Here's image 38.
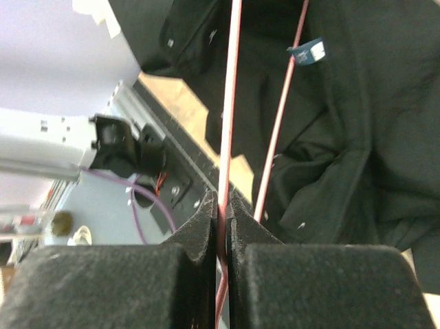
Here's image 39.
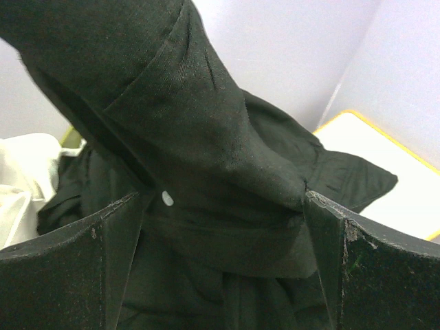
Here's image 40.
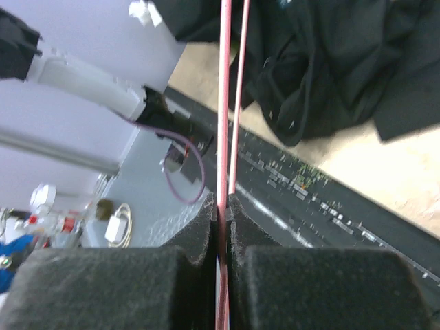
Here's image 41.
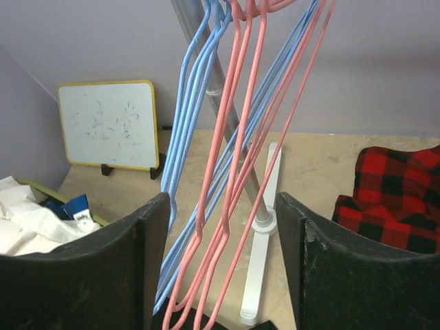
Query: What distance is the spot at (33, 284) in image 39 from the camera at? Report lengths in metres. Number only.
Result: 0.064
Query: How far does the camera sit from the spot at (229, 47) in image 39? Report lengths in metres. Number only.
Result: 0.456
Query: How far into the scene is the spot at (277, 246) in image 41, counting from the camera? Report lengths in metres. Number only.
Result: 0.527
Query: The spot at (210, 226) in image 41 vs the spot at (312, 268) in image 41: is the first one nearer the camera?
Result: No.
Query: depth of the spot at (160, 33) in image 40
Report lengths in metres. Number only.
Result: 0.797
